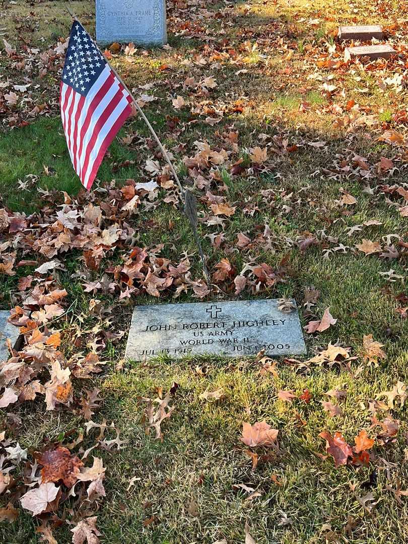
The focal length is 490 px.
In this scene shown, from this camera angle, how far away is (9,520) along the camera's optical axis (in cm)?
233

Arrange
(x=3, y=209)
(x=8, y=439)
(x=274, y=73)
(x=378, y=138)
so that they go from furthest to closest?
(x=274, y=73)
(x=378, y=138)
(x=3, y=209)
(x=8, y=439)

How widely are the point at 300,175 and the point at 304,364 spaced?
2562 mm

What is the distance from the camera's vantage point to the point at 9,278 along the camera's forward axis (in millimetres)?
3914

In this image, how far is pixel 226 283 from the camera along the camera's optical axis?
11.9 ft

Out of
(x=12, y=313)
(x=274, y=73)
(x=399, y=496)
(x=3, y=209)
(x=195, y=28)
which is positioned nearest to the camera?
(x=399, y=496)

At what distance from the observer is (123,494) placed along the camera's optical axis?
2.41 metres

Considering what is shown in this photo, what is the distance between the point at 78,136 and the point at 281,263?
1.73 meters

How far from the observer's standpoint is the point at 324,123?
5.89 meters

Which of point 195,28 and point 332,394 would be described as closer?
point 332,394

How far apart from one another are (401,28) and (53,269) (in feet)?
25.8

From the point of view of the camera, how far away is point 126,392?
293 cm

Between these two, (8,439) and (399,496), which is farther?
(8,439)

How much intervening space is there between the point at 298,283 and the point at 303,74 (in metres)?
4.88

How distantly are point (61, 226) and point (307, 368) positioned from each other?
8.27 feet

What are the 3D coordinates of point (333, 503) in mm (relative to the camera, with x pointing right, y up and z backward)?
(597, -1073, -2273)

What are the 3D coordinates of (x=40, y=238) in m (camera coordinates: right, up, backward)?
(-1.41, 0.29, -4.25)

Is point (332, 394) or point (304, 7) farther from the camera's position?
point (304, 7)

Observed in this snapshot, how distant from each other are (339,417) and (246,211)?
2.25 metres

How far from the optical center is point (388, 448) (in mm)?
2471

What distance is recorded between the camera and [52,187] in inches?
196

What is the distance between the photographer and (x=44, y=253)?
406 centimetres

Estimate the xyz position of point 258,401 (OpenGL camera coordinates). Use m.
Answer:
(0.31, -0.73, -2.78)
